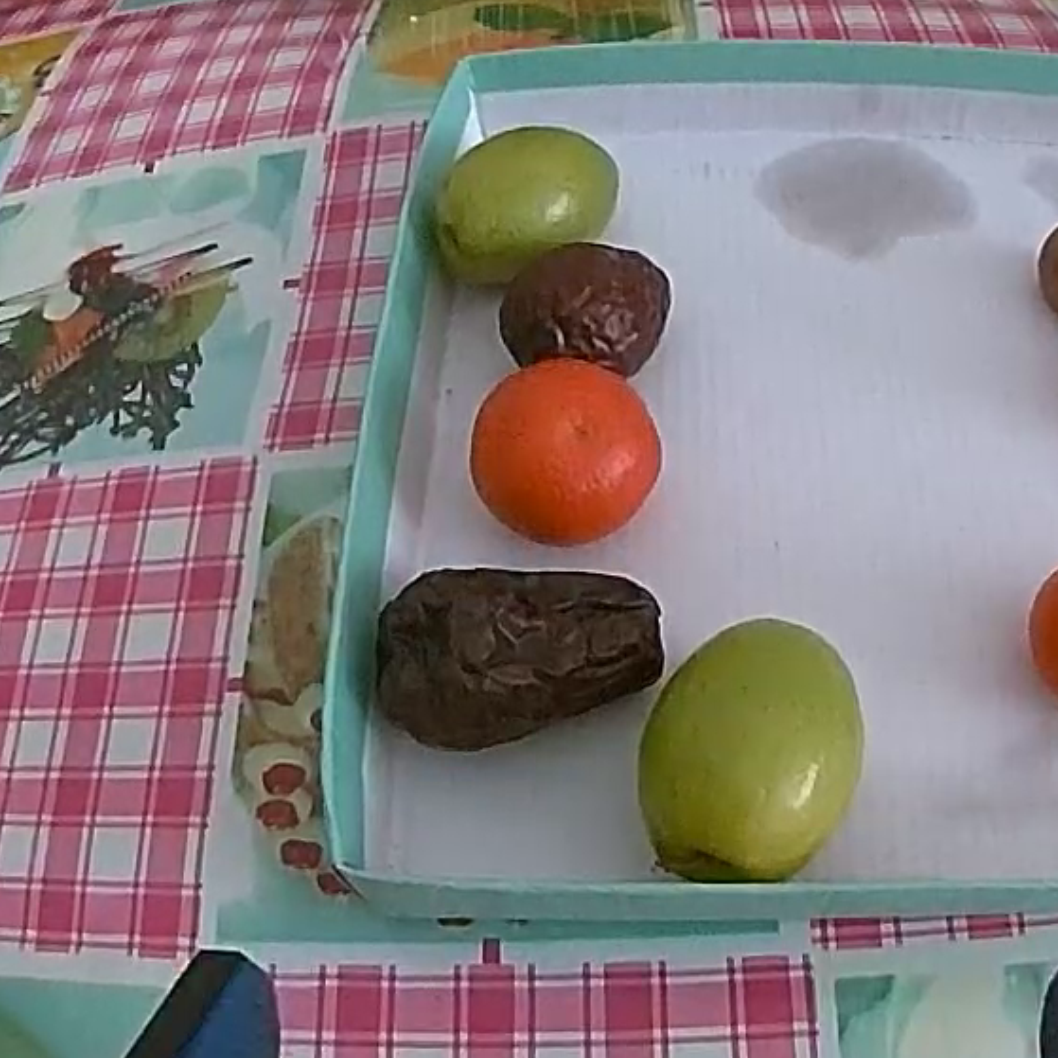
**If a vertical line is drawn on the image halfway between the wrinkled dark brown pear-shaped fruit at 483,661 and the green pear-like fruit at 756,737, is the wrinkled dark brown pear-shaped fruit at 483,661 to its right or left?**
Left

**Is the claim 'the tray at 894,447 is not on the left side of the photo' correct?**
Yes

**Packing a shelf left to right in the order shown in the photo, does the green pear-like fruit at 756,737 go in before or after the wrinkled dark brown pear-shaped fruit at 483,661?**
After

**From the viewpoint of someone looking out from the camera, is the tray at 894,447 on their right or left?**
Right

